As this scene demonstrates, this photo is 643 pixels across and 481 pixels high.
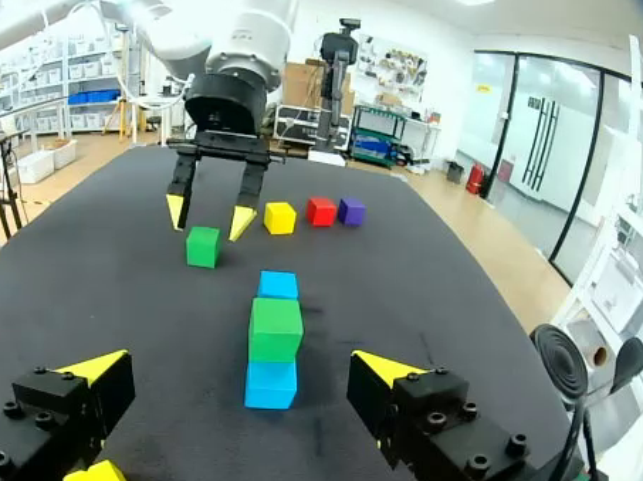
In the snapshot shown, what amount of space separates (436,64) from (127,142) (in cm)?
474.6

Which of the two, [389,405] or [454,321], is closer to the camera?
[389,405]

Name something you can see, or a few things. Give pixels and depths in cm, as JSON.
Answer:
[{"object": "purple cube", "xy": [352, 212], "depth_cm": 44.0}]

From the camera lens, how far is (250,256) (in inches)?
12.81

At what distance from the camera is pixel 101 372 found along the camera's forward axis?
6.5 cm

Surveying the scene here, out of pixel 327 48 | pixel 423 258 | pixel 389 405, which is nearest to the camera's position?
pixel 389 405

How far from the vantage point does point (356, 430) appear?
0.178 metres

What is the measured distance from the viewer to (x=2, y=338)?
0.129 m

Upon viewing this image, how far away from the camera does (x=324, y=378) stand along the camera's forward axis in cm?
21.1

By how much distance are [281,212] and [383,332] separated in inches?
7.64

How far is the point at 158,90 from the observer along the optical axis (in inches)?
136.58

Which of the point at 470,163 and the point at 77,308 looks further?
the point at 470,163

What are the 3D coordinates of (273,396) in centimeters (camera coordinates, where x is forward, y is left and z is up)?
(16.9, 2.6, -9.8)

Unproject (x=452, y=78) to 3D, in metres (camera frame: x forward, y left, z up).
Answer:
(4.111, -2.304, 2.604)

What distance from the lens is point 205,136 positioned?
11.55 inches

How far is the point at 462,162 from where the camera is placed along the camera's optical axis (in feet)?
15.443

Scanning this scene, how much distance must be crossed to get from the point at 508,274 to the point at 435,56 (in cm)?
359.6

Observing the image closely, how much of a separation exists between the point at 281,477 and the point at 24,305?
26.4cm
